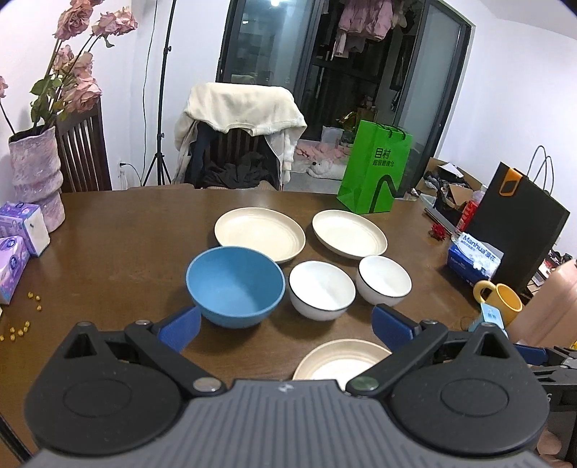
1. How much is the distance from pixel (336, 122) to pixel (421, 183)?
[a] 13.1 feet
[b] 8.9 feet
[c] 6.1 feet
[c] 6.1 feet
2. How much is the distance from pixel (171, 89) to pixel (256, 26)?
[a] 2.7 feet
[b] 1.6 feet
[a] 2.7 feet
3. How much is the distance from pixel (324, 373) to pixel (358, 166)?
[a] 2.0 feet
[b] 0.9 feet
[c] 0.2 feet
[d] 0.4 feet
[a] 2.0 feet
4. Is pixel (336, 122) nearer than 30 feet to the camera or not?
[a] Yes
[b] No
[a] Yes
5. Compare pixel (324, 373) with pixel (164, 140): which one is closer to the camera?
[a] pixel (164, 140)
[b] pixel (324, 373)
[b] pixel (324, 373)
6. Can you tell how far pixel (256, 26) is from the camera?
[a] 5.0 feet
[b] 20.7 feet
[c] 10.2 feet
[a] 5.0 feet
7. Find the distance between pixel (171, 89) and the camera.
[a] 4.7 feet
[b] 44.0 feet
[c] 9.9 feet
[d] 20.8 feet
[a] 4.7 feet
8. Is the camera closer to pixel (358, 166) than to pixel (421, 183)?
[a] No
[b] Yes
[b] Yes
